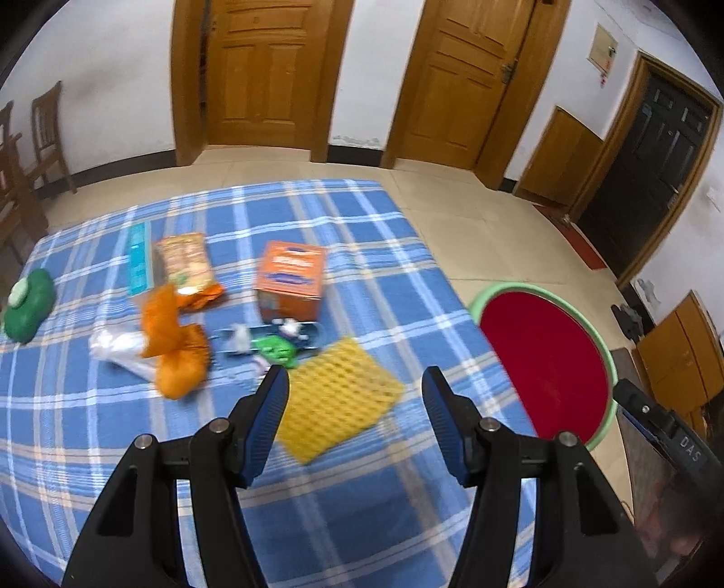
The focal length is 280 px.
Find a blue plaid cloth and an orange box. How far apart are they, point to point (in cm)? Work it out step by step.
Blue plaid cloth: at (375, 513), depth ≈ 13.3 cm
Orange box: at (290, 272), depth ≈ 18.4 cm
Difference in the image plane ≈ 16.0 cm
Depth difference = 18.4 - 13.3 = 5.1 cm
Distance = √(difference in the image plane² + depth difference²) = √(16.0² + 5.1²) = 16.8 cm
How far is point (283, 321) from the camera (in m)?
0.184
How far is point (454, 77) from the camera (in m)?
1.372
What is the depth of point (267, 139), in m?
1.616
